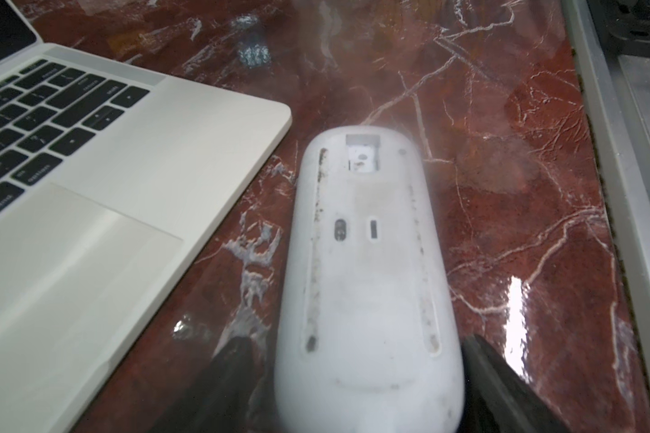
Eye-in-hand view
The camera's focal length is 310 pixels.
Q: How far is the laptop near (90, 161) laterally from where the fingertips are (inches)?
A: It comes to 5.2in left.
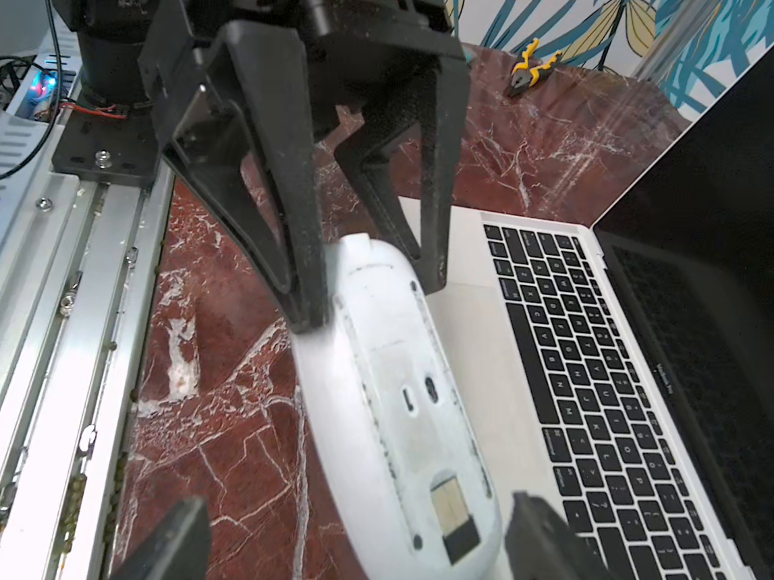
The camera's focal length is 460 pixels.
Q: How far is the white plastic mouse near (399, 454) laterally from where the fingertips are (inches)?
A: It comes to 0.4in right.
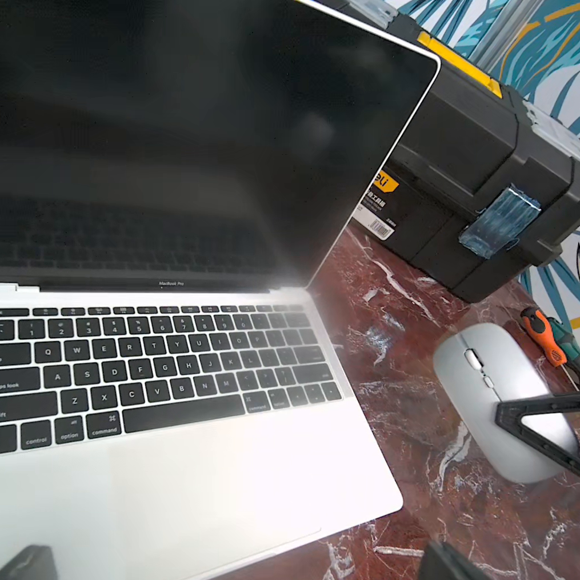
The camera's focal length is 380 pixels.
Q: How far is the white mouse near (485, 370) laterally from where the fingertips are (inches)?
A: It comes to 7.3in right.
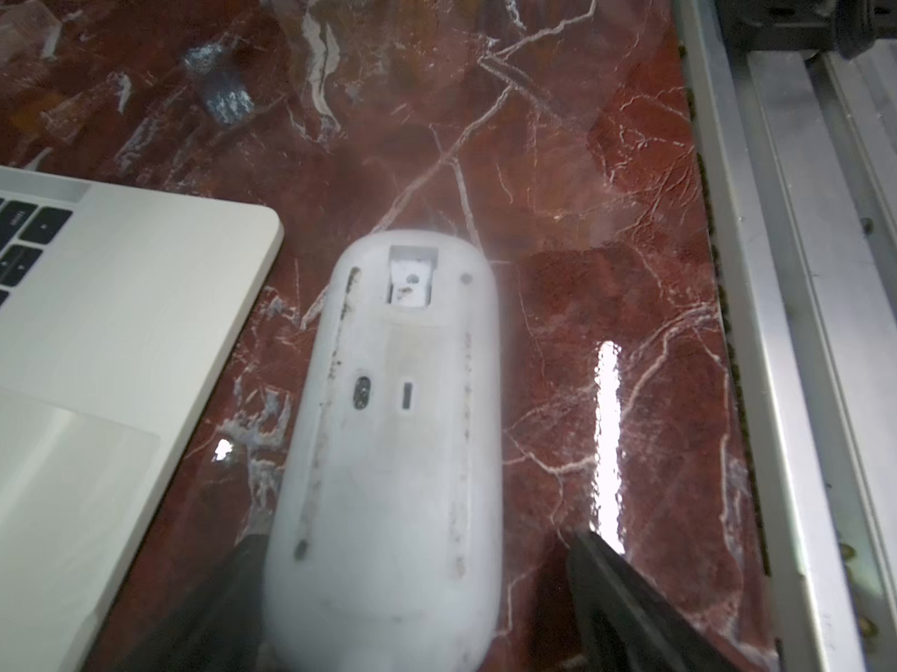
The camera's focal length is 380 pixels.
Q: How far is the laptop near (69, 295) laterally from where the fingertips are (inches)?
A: It comes to 5.1in left.
